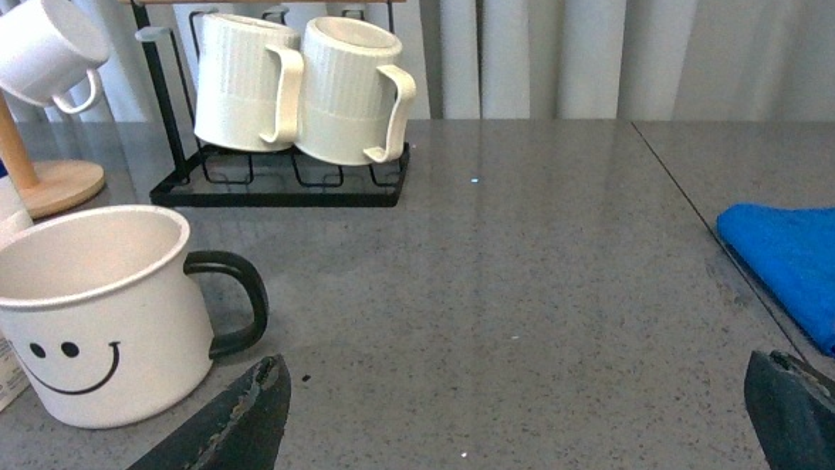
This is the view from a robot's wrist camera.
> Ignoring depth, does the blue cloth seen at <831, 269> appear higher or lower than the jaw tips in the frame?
higher
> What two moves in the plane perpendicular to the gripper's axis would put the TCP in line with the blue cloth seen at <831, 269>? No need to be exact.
right by 24 cm, down by 14 cm
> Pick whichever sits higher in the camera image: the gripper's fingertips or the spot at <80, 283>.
the spot at <80, 283>
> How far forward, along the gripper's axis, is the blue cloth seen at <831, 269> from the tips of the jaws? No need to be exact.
24 cm
